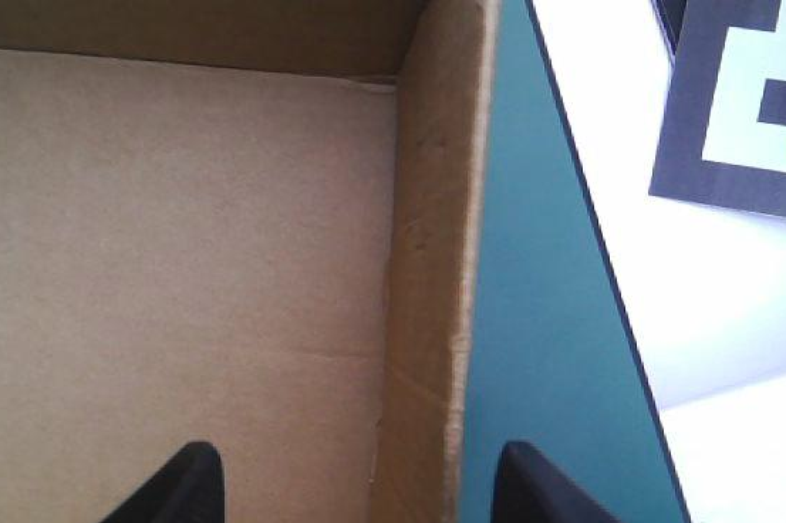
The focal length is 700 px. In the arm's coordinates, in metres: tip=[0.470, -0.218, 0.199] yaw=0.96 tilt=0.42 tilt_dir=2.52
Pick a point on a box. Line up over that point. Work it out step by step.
Box: at (185, 220)
Where the gripper would land: (347, 421)
Error right in the picture ≈ -0.056 m
Error up in the picture ≈ 0.066 m
Picture right, in the arm's axes = (cos(yaw), sin(yaw)) = (cos(0.96), sin(0.96)) = (0.574, 0.819)
Picture up, in the arm's axes = (-sin(yaw), cos(yaw)) = (-0.819, 0.574)
Move = error right × picture right + error up × picture up = -0.056 × (0.574, 0.819) + 0.066 × (-0.819, 0.574) = (-0.086, -0.008) m
Goal = tip + move = (0.470, -0.218) + (-0.086, -0.008) = (0.384, -0.226) m
Length of the move = √((-0.086)² + (-0.008)²) = 0.086 m
Already lined up (within 0.02 m)? 0.086 ≥ 0.02, so no
